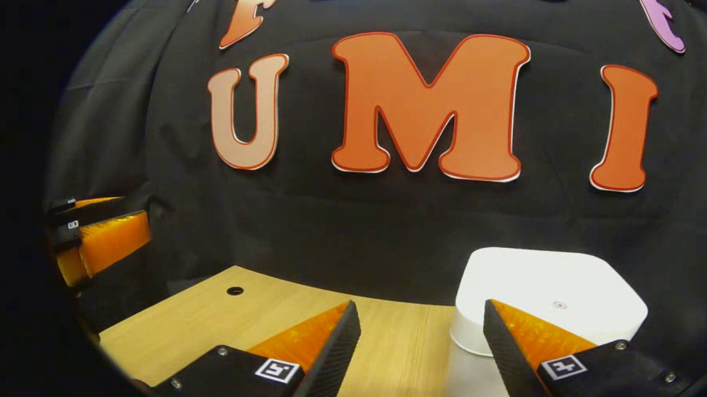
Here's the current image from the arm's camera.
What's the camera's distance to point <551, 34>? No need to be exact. 261 mm
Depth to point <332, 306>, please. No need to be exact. 590 mm
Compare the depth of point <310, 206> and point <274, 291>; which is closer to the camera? point <310, 206>
